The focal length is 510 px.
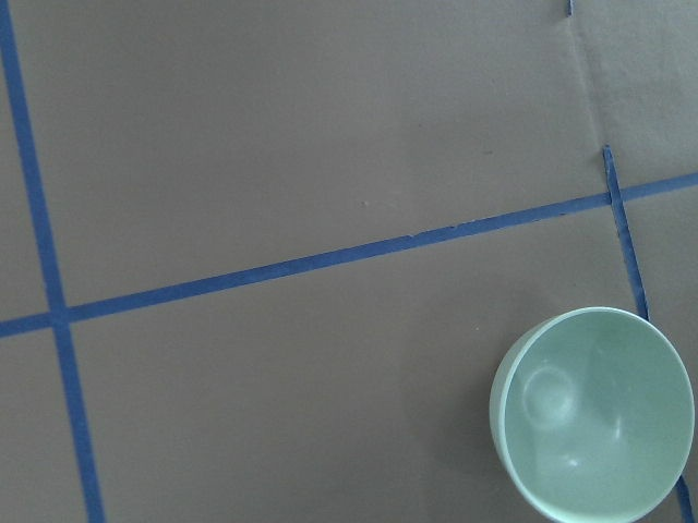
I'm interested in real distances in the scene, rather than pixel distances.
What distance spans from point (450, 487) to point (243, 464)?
138 mm

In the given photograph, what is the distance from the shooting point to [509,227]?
0.35 meters

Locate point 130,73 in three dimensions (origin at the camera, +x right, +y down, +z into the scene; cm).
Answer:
(-13.6, -11.9, 31.5)

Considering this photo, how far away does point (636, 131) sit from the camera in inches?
14.80

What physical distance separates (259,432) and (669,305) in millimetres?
307

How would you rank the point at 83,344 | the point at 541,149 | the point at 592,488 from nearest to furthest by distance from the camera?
1. the point at 83,344
2. the point at 592,488
3. the point at 541,149

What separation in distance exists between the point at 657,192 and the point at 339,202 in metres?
0.24

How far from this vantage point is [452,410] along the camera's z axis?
1.122ft

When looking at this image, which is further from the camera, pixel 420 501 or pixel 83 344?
pixel 420 501

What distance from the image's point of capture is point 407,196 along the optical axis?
0.34 m

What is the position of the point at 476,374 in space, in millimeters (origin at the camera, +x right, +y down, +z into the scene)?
(86, 75, 346)

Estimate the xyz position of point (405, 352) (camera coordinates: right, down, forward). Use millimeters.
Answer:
(37, 59, 338)

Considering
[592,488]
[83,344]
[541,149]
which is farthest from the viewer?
[541,149]

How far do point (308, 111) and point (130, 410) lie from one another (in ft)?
0.71

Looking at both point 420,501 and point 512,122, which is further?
point 512,122

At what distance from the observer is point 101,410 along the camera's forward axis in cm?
30.4

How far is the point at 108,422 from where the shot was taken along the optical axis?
30.4 centimetres

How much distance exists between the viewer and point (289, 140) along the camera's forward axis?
0.33m

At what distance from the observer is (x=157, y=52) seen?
0.32 m

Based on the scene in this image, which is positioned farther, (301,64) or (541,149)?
(541,149)

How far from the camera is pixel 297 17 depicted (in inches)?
13.21

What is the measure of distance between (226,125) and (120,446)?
8.18 inches

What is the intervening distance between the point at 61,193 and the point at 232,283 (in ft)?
0.38
